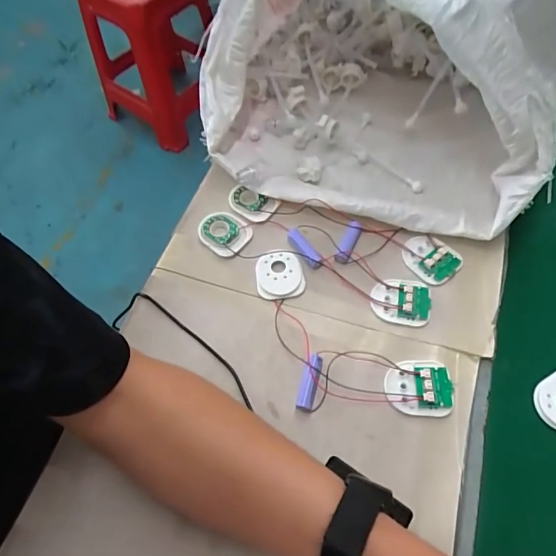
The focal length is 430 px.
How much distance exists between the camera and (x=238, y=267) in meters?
0.456

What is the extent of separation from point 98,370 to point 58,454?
0.145 m

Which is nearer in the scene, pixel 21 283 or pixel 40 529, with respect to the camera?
pixel 21 283

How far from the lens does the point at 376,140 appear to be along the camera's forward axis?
0.548m

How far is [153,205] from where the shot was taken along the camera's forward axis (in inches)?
64.56

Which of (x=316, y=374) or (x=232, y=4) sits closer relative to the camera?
(x=316, y=374)

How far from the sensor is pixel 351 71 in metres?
0.570

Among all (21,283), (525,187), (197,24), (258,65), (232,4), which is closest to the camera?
(21,283)

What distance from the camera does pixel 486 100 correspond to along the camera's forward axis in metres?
0.372

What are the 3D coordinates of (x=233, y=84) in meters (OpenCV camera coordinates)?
(-0.052, -0.226, 0.501)

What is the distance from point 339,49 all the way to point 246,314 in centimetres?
40.6

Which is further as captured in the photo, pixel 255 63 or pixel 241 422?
pixel 255 63

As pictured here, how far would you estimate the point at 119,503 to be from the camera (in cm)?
34.8

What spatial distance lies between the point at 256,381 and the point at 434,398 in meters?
0.155

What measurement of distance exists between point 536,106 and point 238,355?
0.364 meters

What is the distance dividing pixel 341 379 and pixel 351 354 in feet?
0.086

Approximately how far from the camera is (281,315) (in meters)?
0.428

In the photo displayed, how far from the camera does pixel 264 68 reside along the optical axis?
1.869ft

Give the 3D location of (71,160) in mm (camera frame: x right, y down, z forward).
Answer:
(-856, -484, 1784)

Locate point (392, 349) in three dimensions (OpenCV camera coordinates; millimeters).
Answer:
(108, 68, 404)

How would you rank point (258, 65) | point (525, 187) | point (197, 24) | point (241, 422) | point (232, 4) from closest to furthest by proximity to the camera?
point (241, 422) → point (525, 187) → point (232, 4) → point (258, 65) → point (197, 24)

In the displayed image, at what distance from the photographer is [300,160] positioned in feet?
1.667

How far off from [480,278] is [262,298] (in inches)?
8.70
